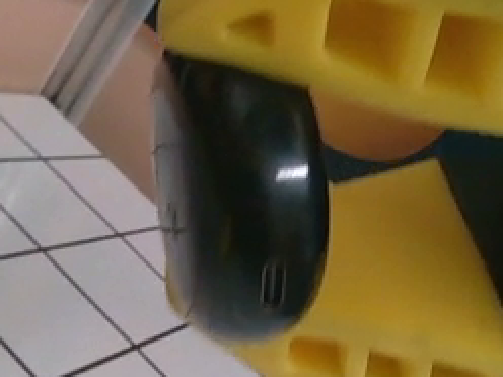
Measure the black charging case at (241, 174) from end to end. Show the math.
True size ≈ 3.6 cm
Edges: (241, 71), (241, 341)
Apparent size = 341 − 71 = 270 px
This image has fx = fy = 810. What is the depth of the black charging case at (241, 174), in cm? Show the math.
Depth = focal length × true size ÷ apparent size = 810 × 3.6 ÷ 270 = 10.8 cm
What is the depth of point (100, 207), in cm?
68.9
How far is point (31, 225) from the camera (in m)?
0.597
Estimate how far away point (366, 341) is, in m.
0.136
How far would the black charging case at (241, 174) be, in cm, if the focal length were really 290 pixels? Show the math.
Depth = focal length × true size ÷ apparent size = 290 × 3.6 ÷ 270 = 3.9 cm
